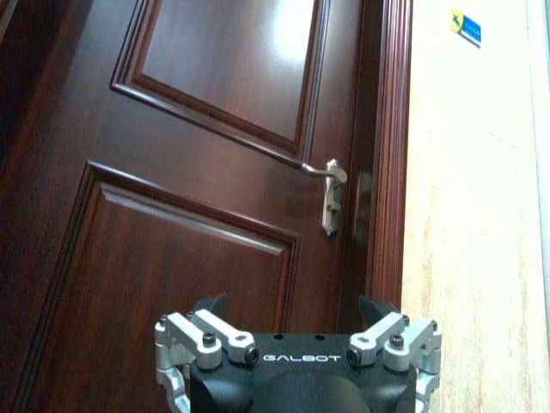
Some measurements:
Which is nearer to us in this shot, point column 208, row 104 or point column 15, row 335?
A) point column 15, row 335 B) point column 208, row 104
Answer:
A) point column 15, row 335
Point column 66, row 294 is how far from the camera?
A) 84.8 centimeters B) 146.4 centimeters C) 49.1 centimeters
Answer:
C) 49.1 centimeters
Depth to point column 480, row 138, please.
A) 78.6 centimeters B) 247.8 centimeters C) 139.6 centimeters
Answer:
A) 78.6 centimeters
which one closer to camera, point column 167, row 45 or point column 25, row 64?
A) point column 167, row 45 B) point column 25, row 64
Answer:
B) point column 25, row 64
